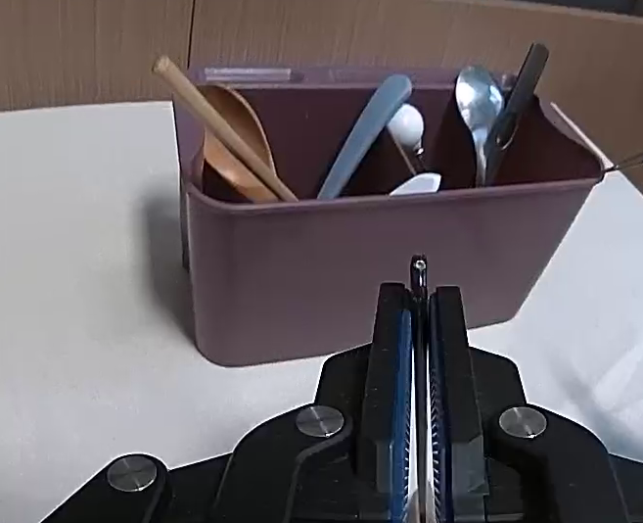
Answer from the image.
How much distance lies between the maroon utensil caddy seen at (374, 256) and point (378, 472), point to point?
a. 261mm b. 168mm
b
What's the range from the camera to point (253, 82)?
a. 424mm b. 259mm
b
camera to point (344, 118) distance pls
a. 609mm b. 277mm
b
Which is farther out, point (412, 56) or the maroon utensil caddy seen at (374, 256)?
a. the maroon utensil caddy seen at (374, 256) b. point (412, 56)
b
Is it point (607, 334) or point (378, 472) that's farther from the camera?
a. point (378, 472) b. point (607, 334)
b
